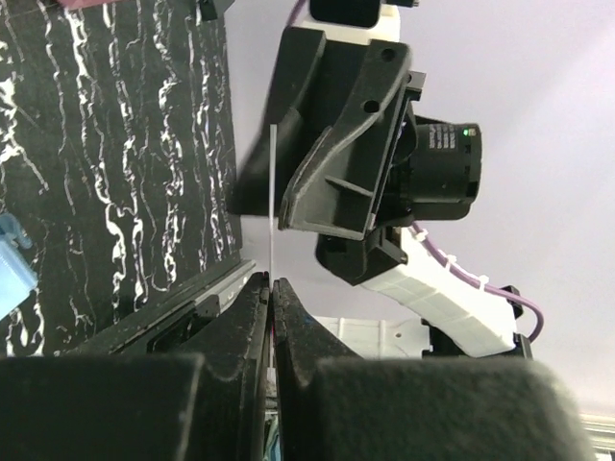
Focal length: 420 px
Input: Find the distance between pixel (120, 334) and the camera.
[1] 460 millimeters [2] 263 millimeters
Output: 1
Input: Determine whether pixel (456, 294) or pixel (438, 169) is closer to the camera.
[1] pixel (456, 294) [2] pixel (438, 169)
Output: 2
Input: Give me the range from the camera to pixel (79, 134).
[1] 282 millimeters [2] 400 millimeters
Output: 2
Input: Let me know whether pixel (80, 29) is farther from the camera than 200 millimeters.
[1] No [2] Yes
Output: 2
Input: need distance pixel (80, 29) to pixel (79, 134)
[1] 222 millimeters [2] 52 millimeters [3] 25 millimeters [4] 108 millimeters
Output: 4
